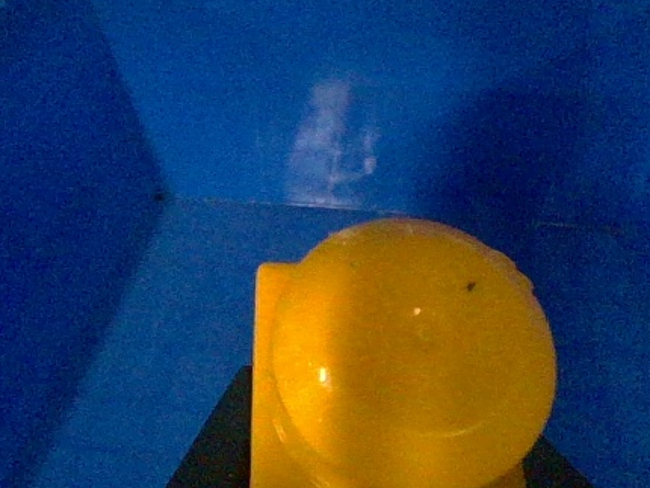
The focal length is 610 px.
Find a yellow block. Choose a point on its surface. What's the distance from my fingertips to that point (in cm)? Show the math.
Where the fingertips would meet: at (349, 390), depth ≈ 10.0 cm
Yellow block: at (407, 361), depth ≈ 6.3 cm
Forward = object depth − fingertip depth = 6.3 − 10.0 = -3.7 cm
Right of the fingertips ≈ 0.3 cm
Down from the fingertips ≈ -1.1 cm
Distance = √(forward² + right² + down²) = √((-3.7)² + 0.3² + (-1.1)²) = 3.9 cm
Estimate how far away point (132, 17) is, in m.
0.34
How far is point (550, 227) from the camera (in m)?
0.37
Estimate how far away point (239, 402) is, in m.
0.08
